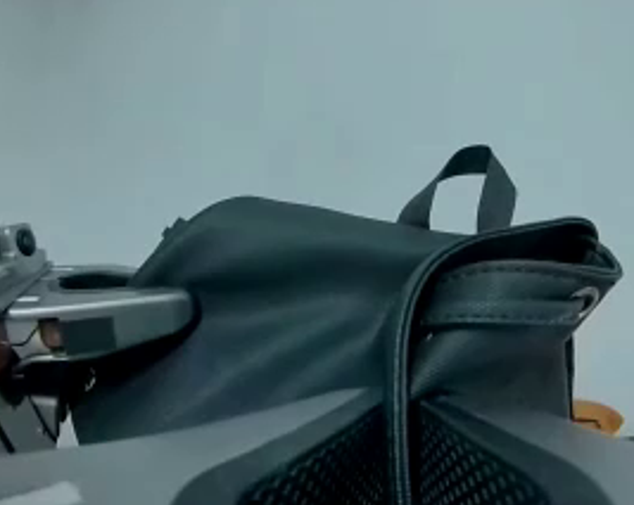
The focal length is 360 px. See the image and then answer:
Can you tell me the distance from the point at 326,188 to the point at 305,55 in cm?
34.0

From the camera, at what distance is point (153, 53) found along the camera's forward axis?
107.9 centimetres

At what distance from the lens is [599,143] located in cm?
55.3

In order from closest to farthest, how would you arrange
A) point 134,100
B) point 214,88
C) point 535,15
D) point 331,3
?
point 535,15 → point 331,3 → point 214,88 → point 134,100

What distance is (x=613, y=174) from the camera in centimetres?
54.8

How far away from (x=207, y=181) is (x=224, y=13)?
0.49 metres

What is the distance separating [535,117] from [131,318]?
0.75 metres

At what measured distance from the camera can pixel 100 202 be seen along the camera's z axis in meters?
1.27

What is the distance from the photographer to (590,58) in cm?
53.2

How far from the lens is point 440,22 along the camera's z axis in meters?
0.67

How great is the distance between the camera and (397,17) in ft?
2.33

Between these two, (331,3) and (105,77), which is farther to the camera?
(105,77)

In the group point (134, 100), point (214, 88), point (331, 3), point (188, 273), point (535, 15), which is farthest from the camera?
point (134, 100)

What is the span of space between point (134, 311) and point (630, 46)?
2.977ft

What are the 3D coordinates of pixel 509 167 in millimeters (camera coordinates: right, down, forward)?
(388, -176, 648)

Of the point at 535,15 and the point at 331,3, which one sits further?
the point at 331,3

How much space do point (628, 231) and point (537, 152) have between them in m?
0.25

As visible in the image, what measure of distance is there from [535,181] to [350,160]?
1.357 feet

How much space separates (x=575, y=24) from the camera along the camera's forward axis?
53.3 centimetres

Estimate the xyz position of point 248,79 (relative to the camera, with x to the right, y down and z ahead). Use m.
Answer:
(-0.197, -0.454, 0.914)

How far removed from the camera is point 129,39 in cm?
113.4

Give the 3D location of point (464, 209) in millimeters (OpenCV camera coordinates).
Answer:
(298, -87, 686)

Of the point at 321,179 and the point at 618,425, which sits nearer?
the point at 618,425
